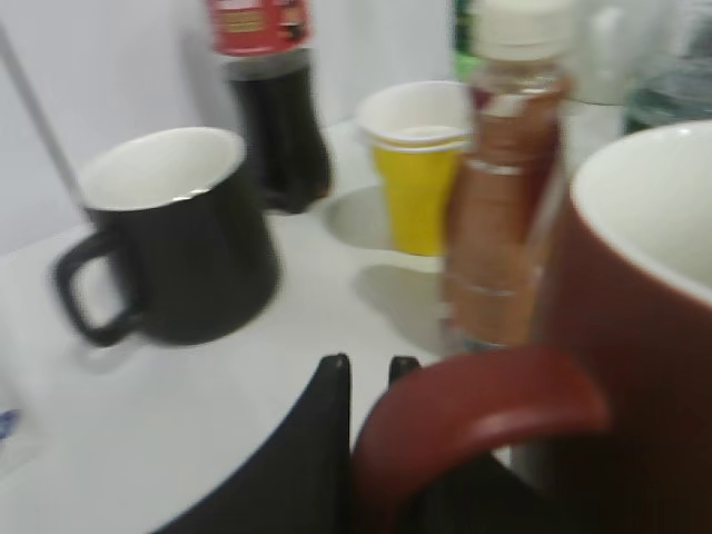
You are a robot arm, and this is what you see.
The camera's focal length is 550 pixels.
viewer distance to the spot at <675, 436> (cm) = 6
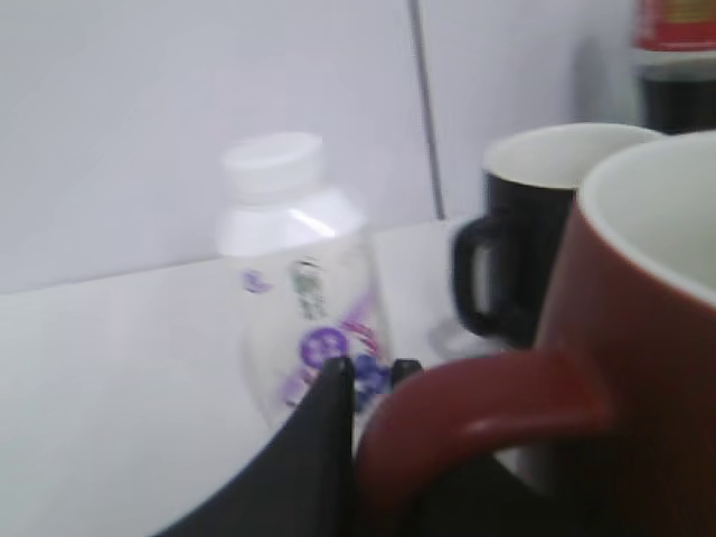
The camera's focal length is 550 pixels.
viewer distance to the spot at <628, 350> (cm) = 7
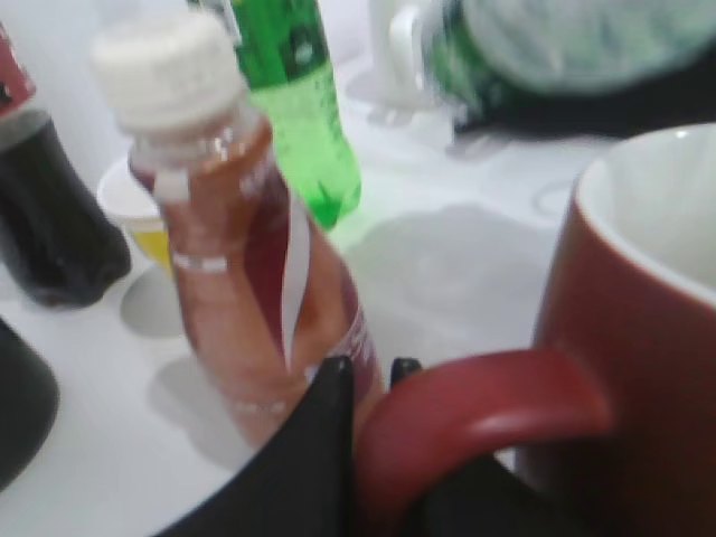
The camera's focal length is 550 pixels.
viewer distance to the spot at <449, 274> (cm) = 28
